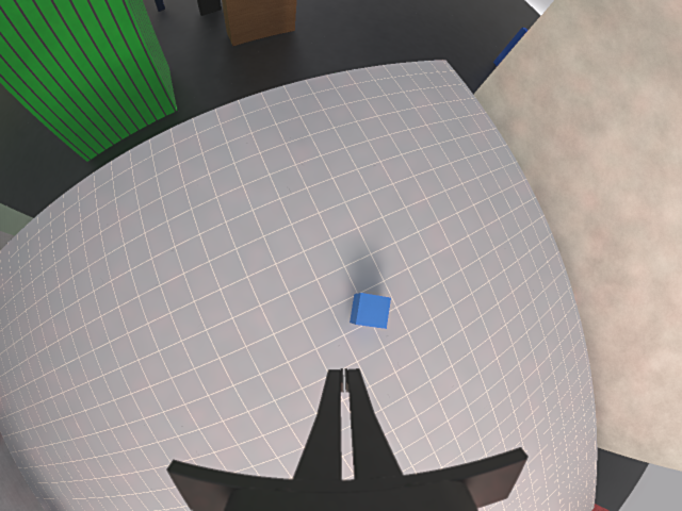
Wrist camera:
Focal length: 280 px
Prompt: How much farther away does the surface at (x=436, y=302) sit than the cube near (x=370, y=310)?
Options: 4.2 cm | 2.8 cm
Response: 4.2 cm

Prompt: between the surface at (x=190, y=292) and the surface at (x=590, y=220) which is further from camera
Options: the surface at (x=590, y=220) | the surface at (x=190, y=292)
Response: the surface at (x=590, y=220)

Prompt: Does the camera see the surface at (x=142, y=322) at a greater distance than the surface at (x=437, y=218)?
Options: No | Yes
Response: No

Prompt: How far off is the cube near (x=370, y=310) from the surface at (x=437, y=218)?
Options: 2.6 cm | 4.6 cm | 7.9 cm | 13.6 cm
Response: 13.6 cm

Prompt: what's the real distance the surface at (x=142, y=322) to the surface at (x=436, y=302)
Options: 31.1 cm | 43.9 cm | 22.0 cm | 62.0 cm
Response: 31.1 cm

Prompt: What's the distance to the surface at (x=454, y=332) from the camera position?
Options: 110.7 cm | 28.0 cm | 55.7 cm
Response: 28.0 cm

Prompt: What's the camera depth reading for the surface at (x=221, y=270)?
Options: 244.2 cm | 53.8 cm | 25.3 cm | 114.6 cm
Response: 25.3 cm

